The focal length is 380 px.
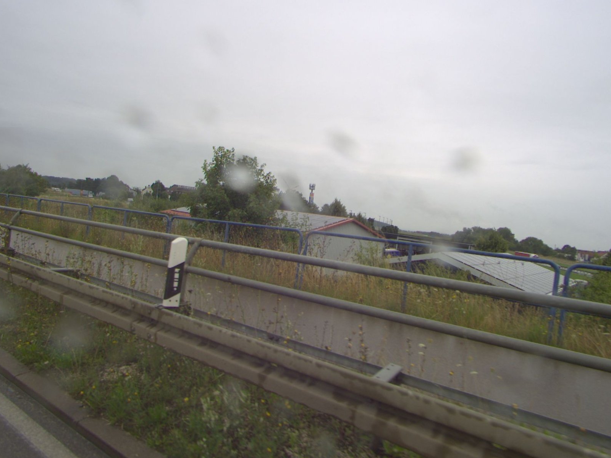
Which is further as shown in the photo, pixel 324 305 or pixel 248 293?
pixel 248 293

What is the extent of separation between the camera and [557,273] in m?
5.05

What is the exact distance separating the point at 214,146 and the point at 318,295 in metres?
12.9

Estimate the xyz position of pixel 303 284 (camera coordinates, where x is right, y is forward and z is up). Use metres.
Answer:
(-0.04, 6.86, -0.98)

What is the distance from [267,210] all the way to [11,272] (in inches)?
476

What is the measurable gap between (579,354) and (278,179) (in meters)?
15.9

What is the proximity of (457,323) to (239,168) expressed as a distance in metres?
13.8

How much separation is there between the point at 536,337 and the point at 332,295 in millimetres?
3006

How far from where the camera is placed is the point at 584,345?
16.1 ft

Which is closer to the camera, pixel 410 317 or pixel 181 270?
pixel 181 270

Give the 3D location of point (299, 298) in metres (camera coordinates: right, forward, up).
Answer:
(-0.11, 6.68, -1.20)

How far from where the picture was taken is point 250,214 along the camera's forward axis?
16225 millimetres

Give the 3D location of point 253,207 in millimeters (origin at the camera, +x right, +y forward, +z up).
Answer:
(-2218, 16031, 890)

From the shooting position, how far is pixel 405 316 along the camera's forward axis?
229 inches

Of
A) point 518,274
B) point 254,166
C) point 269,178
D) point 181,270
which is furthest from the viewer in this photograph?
point 269,178

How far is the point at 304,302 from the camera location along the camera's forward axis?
6.56m

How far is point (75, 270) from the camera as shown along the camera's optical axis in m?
4.99

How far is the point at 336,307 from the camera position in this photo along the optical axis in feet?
20.5

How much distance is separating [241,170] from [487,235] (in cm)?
4982

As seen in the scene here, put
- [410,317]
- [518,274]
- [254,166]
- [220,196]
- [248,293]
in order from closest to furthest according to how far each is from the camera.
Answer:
[410,317], [518,274], [248,293], [220,196], [254,166]

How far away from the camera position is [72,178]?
1731 inches

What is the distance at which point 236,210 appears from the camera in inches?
609

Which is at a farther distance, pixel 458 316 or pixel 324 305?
pixel 324 305
